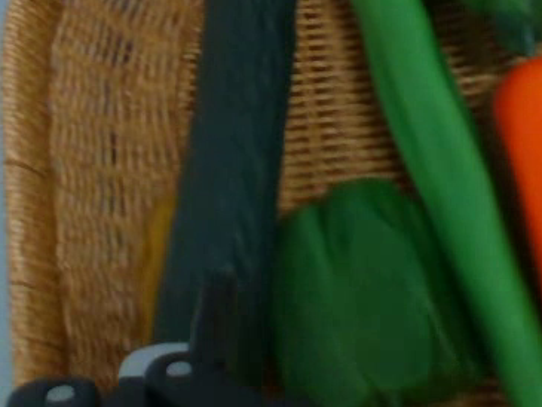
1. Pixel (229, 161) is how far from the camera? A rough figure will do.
Around 296 mm
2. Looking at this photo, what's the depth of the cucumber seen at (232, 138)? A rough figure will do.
Around 298 mm
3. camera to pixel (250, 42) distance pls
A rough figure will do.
Around 308 mm
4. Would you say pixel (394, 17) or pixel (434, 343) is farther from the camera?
Pixel (394, 17)
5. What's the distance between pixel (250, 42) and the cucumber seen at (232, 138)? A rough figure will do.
Around 36 mm
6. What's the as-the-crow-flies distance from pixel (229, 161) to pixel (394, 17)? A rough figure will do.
Around 96 mm
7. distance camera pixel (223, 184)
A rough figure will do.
Around 294 mm
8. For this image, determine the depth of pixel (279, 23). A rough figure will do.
Around 312 mm
